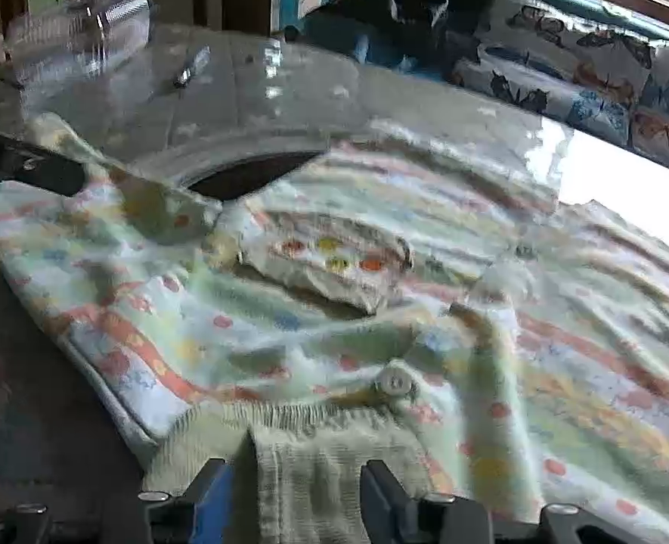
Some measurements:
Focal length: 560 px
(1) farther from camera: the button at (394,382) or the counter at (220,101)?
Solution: The counter.
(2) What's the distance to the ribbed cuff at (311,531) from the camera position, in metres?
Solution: Estimated at 0.164 m.
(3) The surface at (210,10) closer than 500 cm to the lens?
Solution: Yes.
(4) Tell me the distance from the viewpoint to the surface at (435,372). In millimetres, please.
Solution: About 235 mm from the camera.
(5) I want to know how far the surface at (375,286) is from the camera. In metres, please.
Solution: Around 0.294 m.
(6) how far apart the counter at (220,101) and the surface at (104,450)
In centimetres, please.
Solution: 38.8 cm
